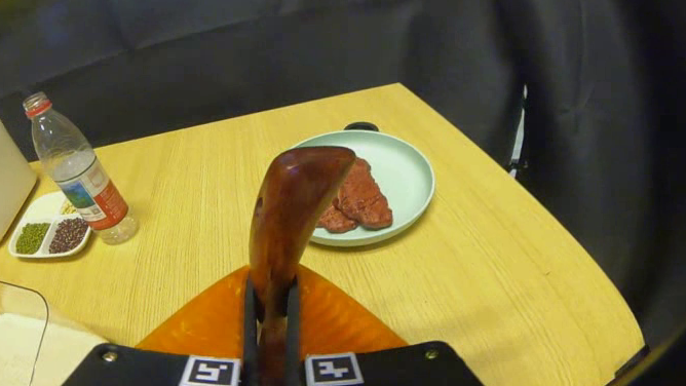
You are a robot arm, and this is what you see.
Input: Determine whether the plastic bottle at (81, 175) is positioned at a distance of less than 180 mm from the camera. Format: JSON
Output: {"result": false}
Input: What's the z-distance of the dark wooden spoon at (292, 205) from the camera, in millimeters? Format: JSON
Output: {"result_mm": 98}
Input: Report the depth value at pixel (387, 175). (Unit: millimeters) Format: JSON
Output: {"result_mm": 407}
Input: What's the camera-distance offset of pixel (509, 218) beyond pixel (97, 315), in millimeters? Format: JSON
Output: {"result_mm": 84}
